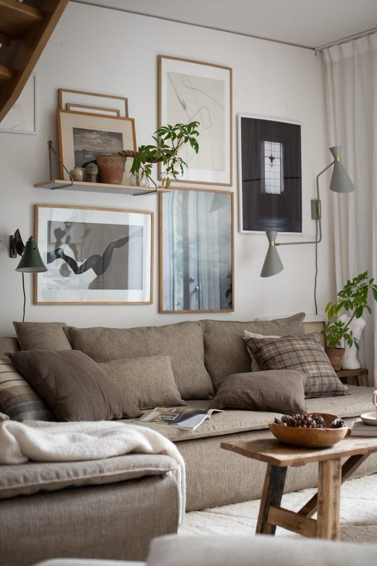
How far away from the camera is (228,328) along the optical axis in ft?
13.6

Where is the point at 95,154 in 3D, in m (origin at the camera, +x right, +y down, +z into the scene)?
(-0.56, -0.78, 4.04)

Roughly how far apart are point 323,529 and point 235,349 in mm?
1814

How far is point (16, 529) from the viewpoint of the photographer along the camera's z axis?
1939mm

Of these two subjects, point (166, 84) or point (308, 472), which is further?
point (166, 84)

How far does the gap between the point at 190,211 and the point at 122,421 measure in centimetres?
177

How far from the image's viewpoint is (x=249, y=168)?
471 centimetres

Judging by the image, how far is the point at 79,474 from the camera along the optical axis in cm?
211

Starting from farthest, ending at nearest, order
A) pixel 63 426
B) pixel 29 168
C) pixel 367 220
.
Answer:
pixel 367 220
pixel 29 168
pixel 63 426

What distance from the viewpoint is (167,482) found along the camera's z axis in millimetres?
2281

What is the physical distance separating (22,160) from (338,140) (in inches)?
93.6

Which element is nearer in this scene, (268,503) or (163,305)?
(268,503)

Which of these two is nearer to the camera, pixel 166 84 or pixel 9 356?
pixel 9 356

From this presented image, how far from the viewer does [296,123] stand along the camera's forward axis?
4.94 metres

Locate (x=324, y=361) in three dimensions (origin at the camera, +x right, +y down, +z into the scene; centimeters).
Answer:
(81, 47, 399)

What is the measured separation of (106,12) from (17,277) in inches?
69.5

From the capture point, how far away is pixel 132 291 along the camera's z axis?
4.21 meters

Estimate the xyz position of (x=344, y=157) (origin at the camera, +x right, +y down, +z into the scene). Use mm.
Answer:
(1154, -930, 4934)

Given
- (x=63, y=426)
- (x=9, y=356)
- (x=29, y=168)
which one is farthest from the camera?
(x=29, y=168)

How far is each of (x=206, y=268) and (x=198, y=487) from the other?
177 centimetres

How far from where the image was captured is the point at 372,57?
15.5ft

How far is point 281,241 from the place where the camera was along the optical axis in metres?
4.87

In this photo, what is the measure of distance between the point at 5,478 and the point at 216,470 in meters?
1.33
